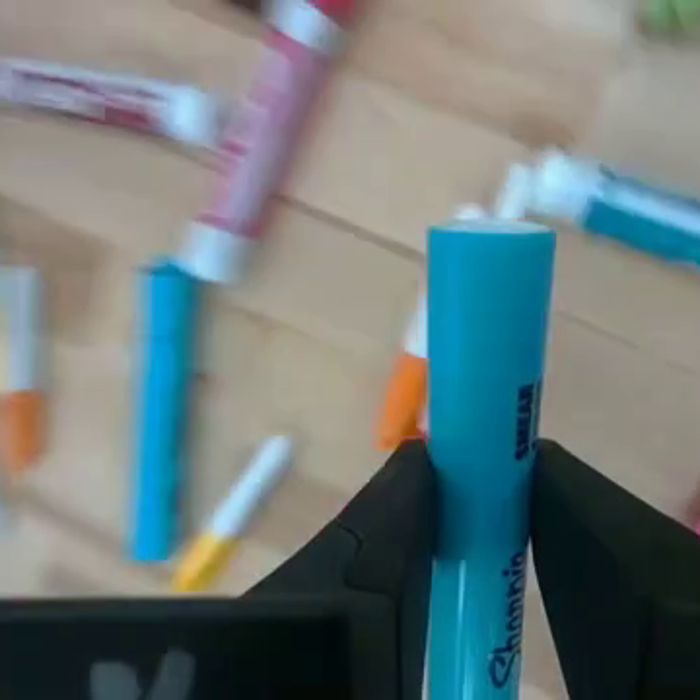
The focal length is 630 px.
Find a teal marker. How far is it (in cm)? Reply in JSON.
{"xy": [487, 389], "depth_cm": 8.8}
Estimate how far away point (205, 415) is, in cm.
24.7
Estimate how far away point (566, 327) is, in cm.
20.2
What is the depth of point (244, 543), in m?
0.26
